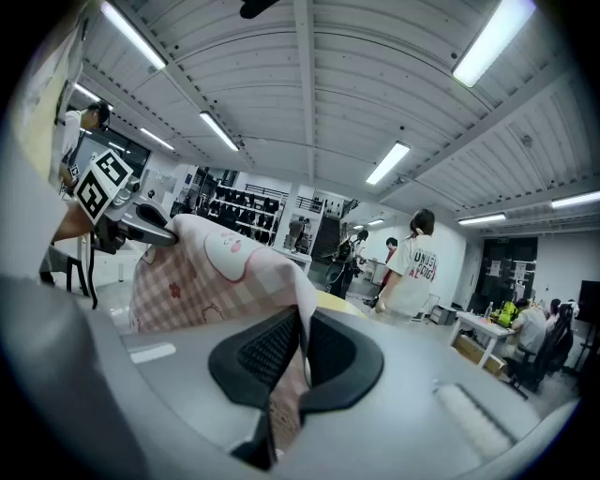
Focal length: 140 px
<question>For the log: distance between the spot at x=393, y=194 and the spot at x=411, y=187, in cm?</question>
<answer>44.8</answer>
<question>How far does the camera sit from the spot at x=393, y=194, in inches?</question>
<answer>116.2</answer>
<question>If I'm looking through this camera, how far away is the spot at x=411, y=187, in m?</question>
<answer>2.638</answer>
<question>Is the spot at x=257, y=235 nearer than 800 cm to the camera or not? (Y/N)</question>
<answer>Y.</answer>
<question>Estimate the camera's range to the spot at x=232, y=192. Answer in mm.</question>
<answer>3540</answer>
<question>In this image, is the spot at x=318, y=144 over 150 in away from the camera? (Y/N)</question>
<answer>N.</answer>
